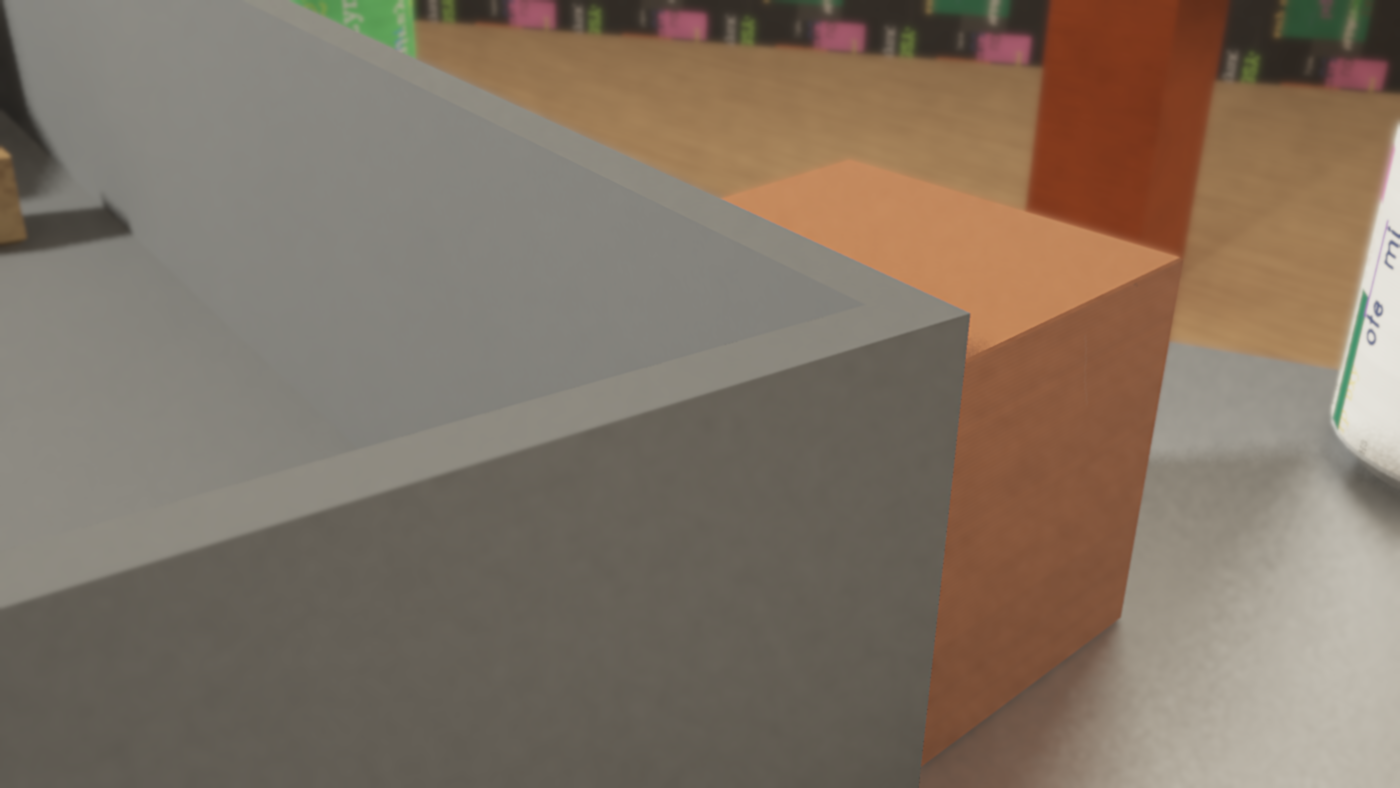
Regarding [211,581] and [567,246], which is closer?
[211,581]

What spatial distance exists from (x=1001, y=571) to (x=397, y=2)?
27.7 cm

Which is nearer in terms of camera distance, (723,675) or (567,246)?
(723,675)

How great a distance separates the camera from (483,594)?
0.112 m

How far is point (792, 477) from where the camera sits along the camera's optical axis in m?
0.127

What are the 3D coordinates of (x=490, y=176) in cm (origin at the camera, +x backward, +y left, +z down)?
(-19.0, 2.7, -2.8)

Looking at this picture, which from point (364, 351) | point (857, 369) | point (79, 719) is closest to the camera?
point (79, 719)

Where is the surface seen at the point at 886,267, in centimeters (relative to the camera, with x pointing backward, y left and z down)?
(-18.9, -2.4, -1.6)

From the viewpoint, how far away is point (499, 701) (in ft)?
0.383

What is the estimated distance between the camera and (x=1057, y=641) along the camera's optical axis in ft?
0.679

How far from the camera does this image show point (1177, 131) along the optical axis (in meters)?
1.878

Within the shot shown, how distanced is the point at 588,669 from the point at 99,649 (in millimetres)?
40

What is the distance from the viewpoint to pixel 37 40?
38.2cm

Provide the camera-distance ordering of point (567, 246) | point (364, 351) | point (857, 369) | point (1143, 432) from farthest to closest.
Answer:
1. point (364, 351)
2. point (1143, 432)
3. point (567, 246)
4. point (857, 369)

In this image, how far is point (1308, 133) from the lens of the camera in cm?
268.8

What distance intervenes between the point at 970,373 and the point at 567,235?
0.051 m

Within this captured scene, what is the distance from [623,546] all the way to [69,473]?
164mm

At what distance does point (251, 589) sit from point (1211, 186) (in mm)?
2480

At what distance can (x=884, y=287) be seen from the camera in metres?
0.139

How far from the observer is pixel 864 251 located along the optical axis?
0.638 ft

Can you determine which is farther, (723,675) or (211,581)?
(723,675)

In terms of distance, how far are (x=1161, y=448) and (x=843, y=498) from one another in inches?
6.11

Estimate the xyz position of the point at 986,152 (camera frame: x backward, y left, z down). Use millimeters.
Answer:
(-2542, -497, -419)
